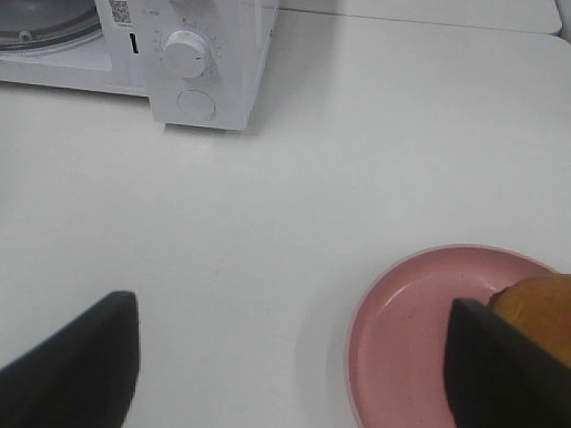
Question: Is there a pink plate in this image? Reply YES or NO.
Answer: YES.

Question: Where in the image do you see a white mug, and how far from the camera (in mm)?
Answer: No white mug in view, so I can't say.

